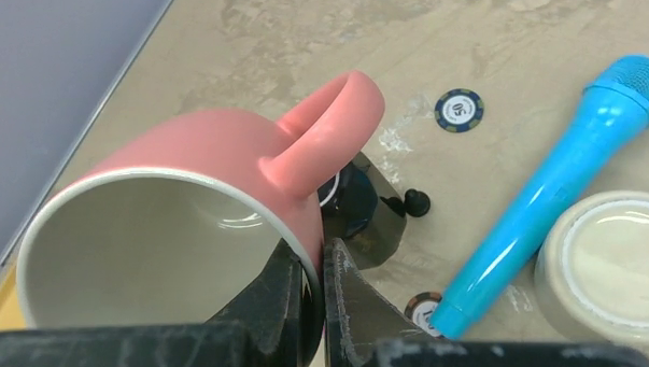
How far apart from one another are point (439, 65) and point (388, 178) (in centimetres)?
11.2

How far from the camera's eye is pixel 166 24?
56.6 cm

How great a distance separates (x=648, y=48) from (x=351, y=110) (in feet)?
1.148

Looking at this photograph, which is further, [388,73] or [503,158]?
[388,73]

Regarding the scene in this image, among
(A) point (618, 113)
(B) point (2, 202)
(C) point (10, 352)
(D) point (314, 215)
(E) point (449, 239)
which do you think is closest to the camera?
(C) point (10, 352)

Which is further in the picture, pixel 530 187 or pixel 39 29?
pixel 39 29

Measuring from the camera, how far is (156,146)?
12.2cm

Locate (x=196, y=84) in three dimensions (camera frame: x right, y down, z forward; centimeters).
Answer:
(-14.1, -10.9, 51.3)

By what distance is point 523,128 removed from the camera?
0.372 metres

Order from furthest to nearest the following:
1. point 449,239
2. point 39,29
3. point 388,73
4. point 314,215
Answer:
point 39,29
point 388,73
point 449,239
point 314,215

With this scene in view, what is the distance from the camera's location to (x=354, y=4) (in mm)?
471

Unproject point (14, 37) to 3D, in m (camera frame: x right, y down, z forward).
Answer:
(-0.342, -0.161, 0.508)

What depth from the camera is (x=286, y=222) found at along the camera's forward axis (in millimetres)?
114

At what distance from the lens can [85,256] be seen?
13.8cm

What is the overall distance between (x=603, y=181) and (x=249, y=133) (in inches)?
11.74

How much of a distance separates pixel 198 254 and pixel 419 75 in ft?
1.004

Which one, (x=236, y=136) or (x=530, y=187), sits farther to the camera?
(x=530, y=187)

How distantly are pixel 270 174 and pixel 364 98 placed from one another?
0.103 feet

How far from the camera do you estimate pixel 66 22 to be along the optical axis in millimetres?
544

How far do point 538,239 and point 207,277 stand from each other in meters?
0.240

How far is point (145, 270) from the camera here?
15.9 cm

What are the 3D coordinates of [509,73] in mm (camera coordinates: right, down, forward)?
(154, -91, 390)

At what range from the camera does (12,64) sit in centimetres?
51.6
